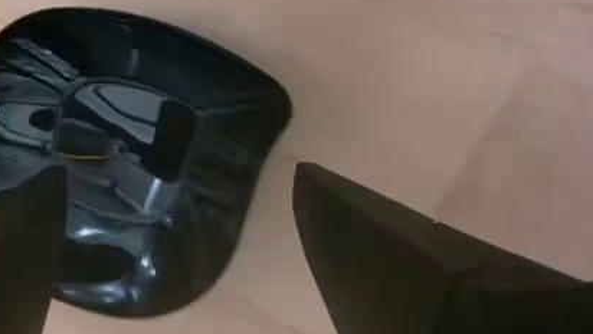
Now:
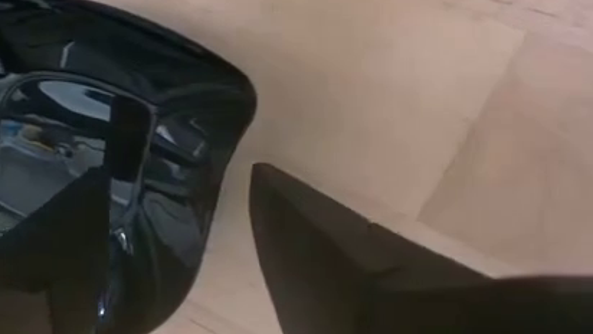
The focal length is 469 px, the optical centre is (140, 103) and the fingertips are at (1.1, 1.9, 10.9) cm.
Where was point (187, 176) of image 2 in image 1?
[226, 174]
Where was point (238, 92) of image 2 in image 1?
[276, 103]
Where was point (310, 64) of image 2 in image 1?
[338, 80]
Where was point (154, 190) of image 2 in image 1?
[195, 185]
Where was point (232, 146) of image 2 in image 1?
[267, 148]
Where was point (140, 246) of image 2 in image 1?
[178, 234]
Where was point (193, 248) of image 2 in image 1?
[228, 239]
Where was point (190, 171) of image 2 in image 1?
[229, 169]
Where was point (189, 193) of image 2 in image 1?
[227, 189]
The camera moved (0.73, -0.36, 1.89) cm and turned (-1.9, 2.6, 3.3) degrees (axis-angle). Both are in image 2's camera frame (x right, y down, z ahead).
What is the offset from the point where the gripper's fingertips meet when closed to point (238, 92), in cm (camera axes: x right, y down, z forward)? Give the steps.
Same point in image 1: (276, 103)
Lens distortion: small
Corrected for the turn = (276, 103) rotated by (1.9, -2.6, -3.3) degrees = (253, 80)
Disparity in x = 253 − 238 = 15 px
Pixels from centre = 253 − 140 = 113 px
Depth = (focal length × move right − pixels from centre × move ahead) ÷ disparity = (469 × 0.73 − 113 × 1.89) ÷ 15 = (342.37 − 213.57) ÷ 15 = 128.8 ÷ 15 = 8.6 cm
Right of the camera = (x − centre x) × depth ÷ focal length = (238 − 140) × 8.6 ÷ 469 = 1.8 cm
Down from the camera = (y − centre y) × depth ÷ focal length = (92 − 103) × 8.6 ÷ 469 = -0.2 cm
Offset = (right, down, depth) − fingertips = (1.8, -0.2, 8.6) − (1.1, 1.9, 10.9) = (0.7, -2.1, -2.3) cm
Between the fingers? no
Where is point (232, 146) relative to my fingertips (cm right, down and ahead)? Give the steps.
Same point in image 1: (267, 148)
Lens distortion: small
Corrected for the turn = (267, 148) rotated by (1.9, -2.6, -3.3) degrees = (246, 125)
Disparity in y = 125 − 146 = -21 px
Pixels from centre = 125 − 103 = 22 px
Depth = (focal length × move down − pixels from centre × move ahead) ÷ disparity = (469 × (-0.36) − 22 × 1.89) ÷ (-21) = (-168.84 − 41.58) ÷ (-21) = -210.42 ÷ (-21) = 10.0 cm
Right of the camera = (x − centre x) × depth ÷ focal length = (232 − 140) × 10.0 ÷ 469 = 2.0 cm
Down from the camera = (y − centre y) × depth ÷ focal length = (146 − 103) × 10.0 ÷ 469 = 0.9 cm
Offset = (right, down, depth) − fingertips = (2.0, 0.9, 10.0) − (1.1, 1.9, 10.9) = (0.9, -1.0, -0.9) cm
Between the fingers? maybe
